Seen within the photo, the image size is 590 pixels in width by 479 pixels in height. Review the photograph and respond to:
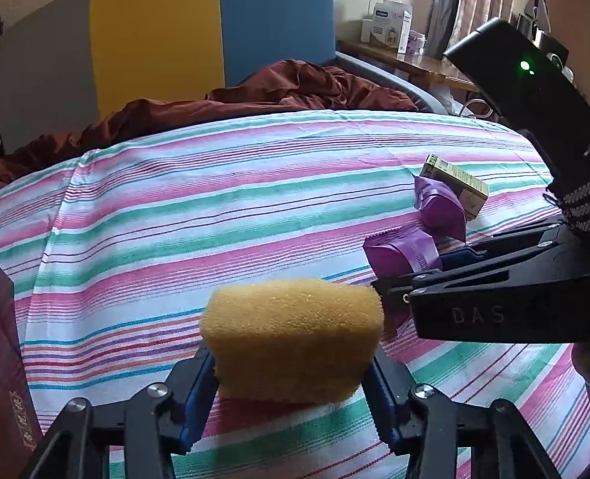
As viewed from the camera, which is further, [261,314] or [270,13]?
[270,13]

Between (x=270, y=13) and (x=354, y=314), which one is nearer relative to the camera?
(x=354, y=314)

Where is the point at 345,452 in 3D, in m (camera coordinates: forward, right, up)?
(0.106, 0.024, -0.099)

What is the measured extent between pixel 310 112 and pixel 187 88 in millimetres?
526

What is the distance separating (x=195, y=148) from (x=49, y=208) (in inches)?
6.63

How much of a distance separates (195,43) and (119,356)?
82.0 centimetres

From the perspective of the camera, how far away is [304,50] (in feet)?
2.517

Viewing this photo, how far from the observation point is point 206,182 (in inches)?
9.48

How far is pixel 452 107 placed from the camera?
35.11 inches

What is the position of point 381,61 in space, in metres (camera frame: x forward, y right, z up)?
(0.863, 0.313, 0.647)

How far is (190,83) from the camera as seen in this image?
698mm

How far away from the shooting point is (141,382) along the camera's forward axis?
119 millimetres

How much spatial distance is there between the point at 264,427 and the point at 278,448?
12 mm

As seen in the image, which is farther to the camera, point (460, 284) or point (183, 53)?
point (183, 53)

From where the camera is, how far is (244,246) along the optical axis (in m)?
0.192

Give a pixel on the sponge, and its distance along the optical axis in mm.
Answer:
[291, 336], 86 mm

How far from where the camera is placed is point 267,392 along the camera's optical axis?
0.103m

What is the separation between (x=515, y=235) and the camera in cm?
12.8
